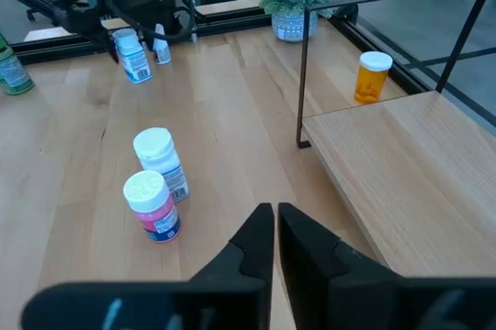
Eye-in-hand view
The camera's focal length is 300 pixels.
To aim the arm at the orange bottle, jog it 17 cm right and 5 cm up.
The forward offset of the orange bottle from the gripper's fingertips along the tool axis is 35 cm.
